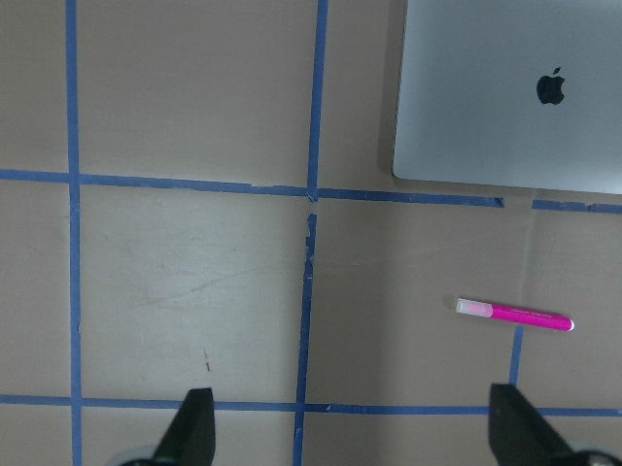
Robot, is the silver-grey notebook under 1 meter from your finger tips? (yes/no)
Yes
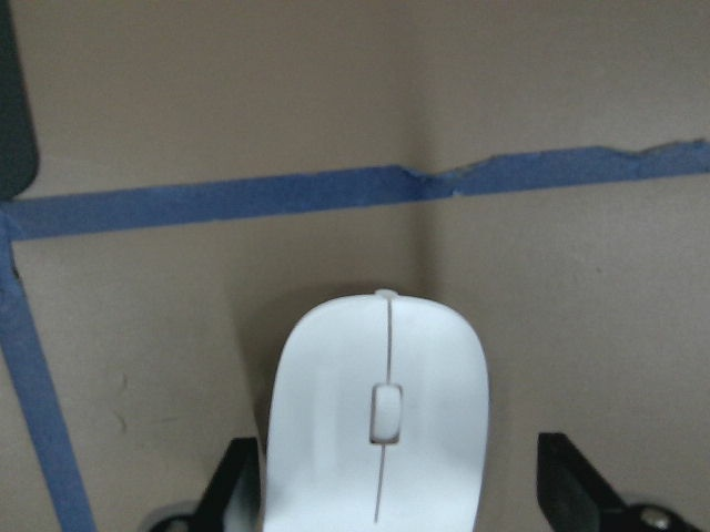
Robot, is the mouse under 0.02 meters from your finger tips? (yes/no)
No
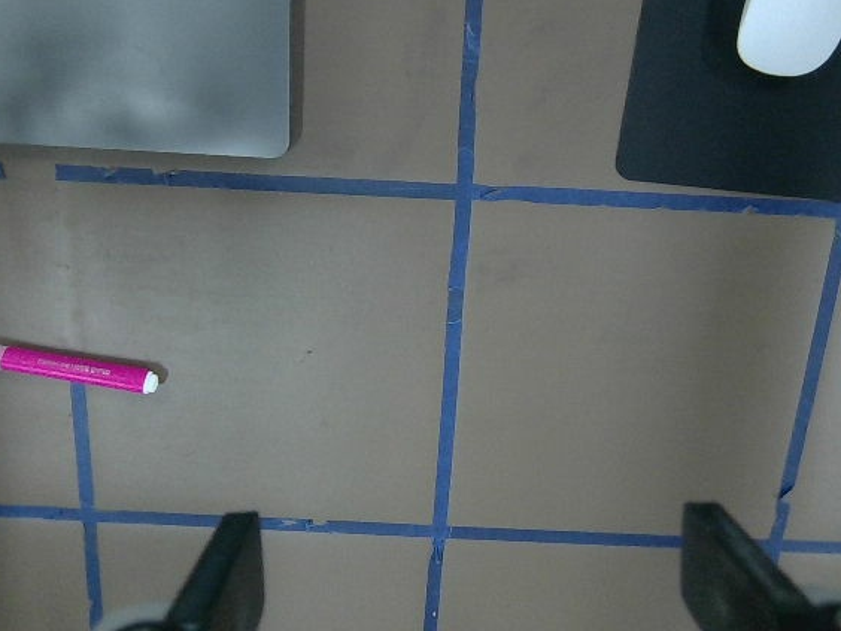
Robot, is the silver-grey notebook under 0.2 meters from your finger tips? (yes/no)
No
